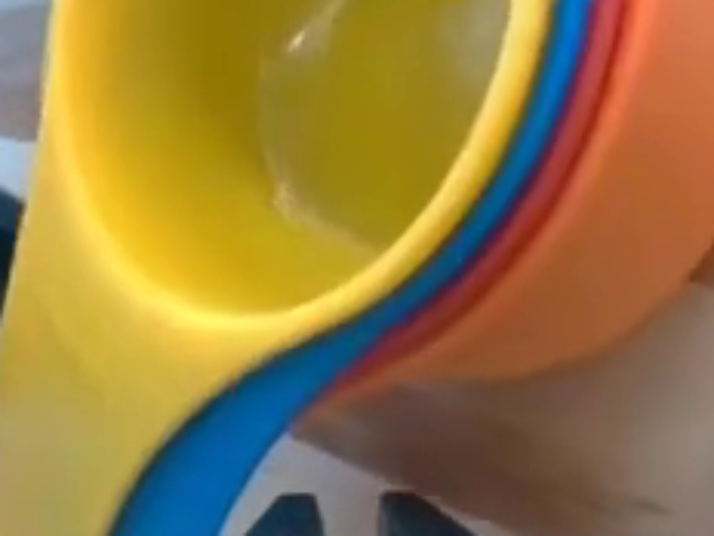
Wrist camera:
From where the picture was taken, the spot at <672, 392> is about 15 centimetres away.
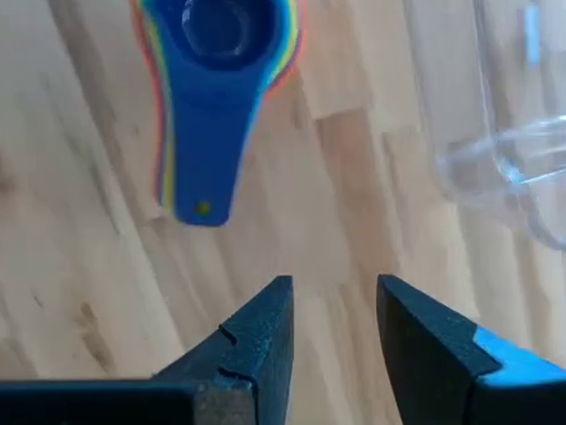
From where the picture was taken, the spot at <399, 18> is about 28 centimetres away.
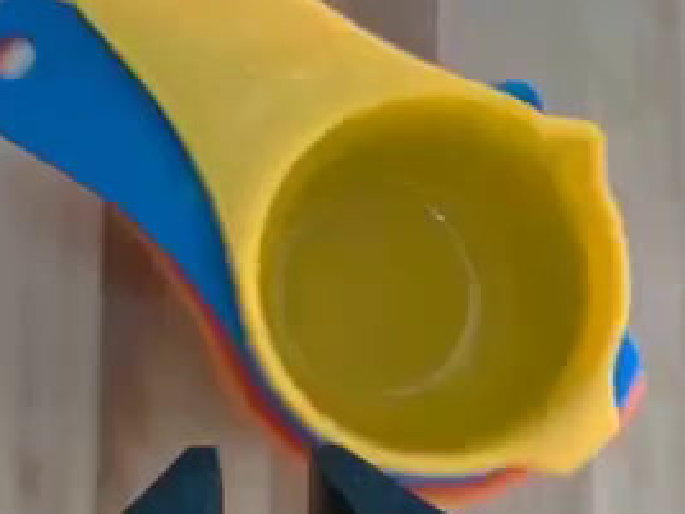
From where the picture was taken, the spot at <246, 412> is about 21 centimetres away.
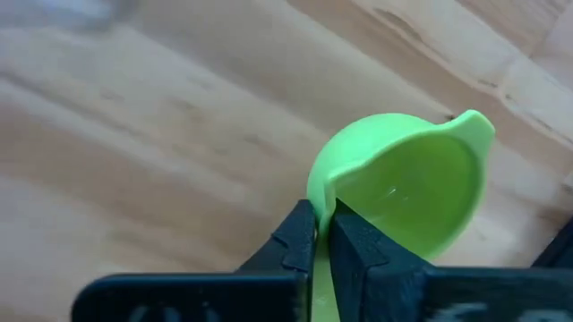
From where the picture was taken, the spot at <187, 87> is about 14 centimetres away.
